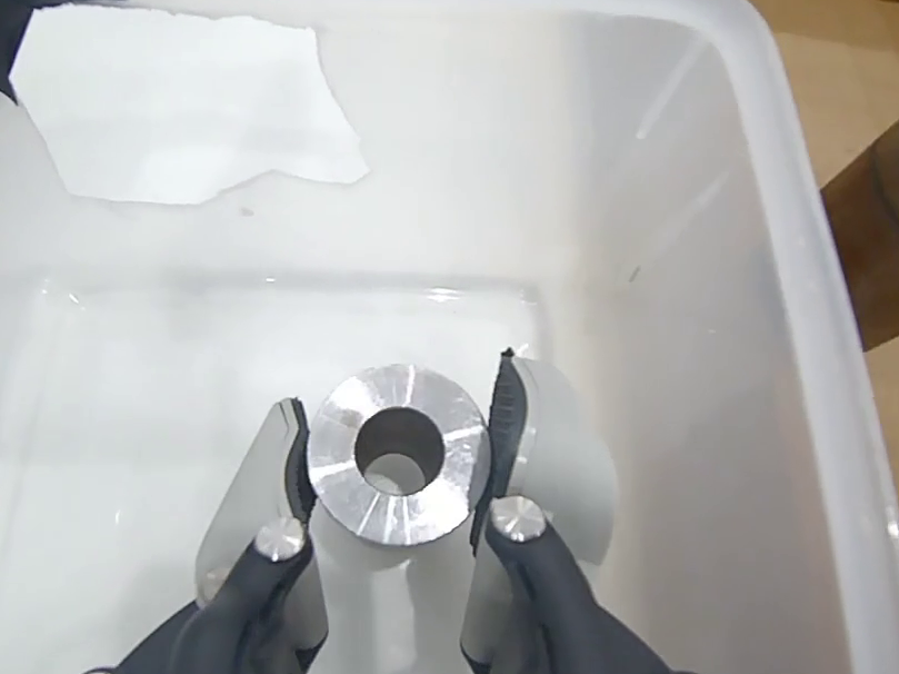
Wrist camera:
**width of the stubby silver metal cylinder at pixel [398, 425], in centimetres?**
In reality, the stubby silver metal cylinder at pixel [398, 425] is 3.7 centimetres wide.

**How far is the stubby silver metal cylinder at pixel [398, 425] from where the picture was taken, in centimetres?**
The z-distance from the camera to the stubby silver metal cylinder at pixel [398, 425] is 11.8 centimetres.

